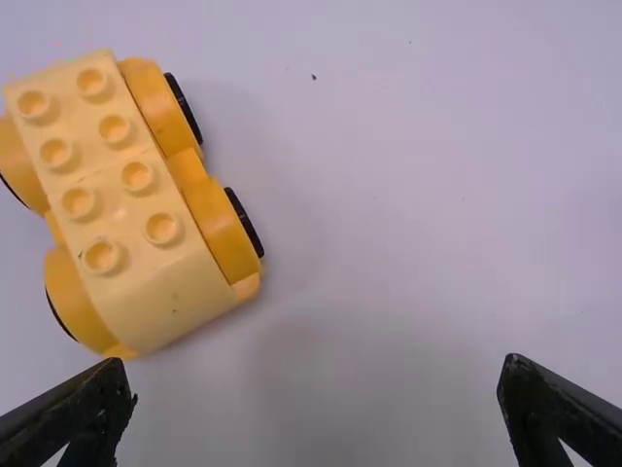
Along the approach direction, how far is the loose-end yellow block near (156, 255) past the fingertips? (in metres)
0.016 m

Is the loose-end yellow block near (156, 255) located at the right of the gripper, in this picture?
Nope

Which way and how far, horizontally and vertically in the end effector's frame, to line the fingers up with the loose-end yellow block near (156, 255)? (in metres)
Left by 0.041 m; up by 0.026 m

